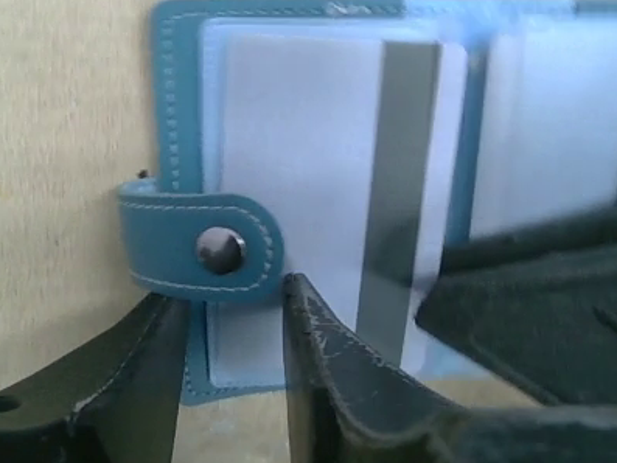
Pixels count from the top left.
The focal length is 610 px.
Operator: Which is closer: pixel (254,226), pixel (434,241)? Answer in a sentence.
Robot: Between pixel (434,241) and pixel (254,226), the nearer to the camera turns out to be pixel (254,226).
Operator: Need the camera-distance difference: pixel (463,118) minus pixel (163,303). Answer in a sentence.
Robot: Seen from the camera, pixel (463,118) lies further off than pixel (163,303) by about 23 mm.
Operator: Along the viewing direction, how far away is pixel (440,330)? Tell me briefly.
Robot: The depth at pixel (440,330) is 139 mm.
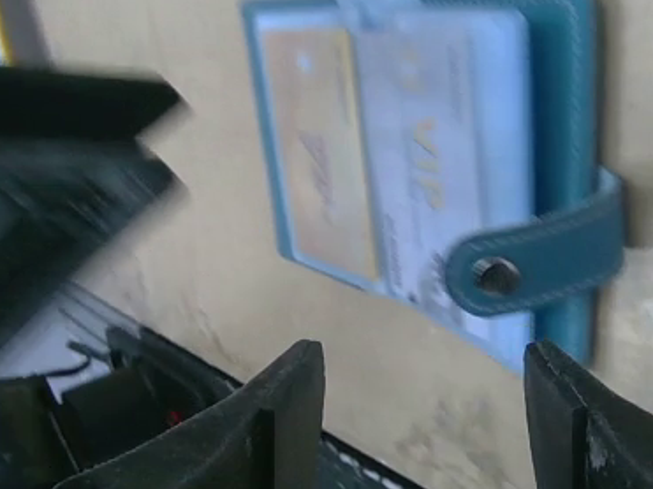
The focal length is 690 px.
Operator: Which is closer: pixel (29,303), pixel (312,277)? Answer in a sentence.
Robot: Between pixel (312,277) and pixel (29,303), the nearer to the camera turns out to be pixel (29,303).
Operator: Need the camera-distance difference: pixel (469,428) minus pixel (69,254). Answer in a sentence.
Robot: Seen from the camera, pixel (469,428) lies further off than pixel (69,254) by about 69 mm.
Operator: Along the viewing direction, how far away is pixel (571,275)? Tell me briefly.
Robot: The depth at pixel (571,275) is 152 mm.
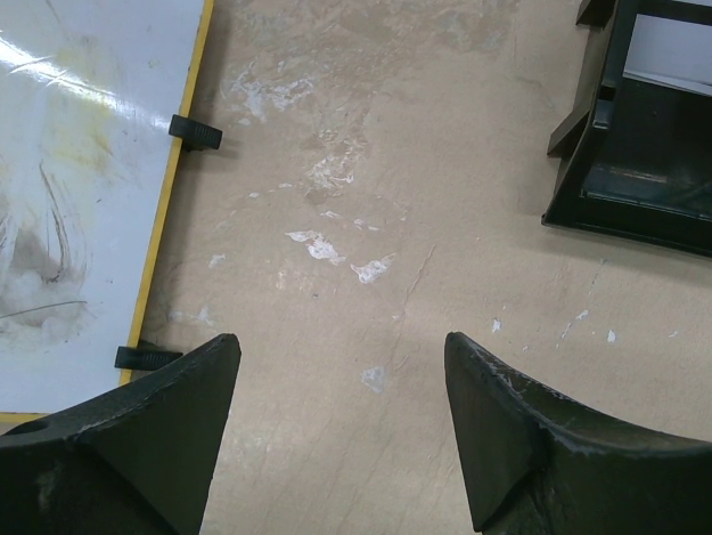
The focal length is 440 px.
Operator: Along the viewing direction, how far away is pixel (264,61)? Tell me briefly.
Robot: The depth at pixel (264,61) is 313 mm.
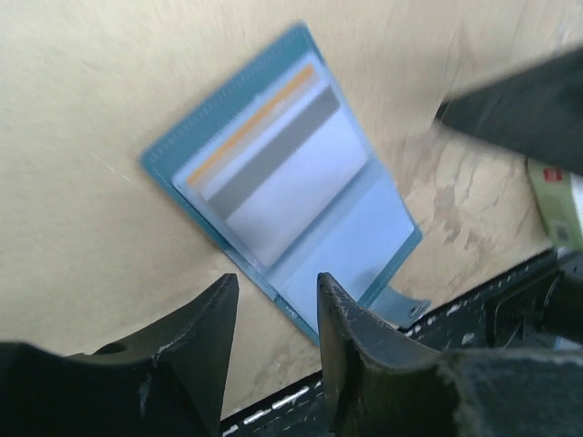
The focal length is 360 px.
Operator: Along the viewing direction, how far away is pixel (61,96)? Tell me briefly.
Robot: The depth at pixel (61,96) is 131 mm.
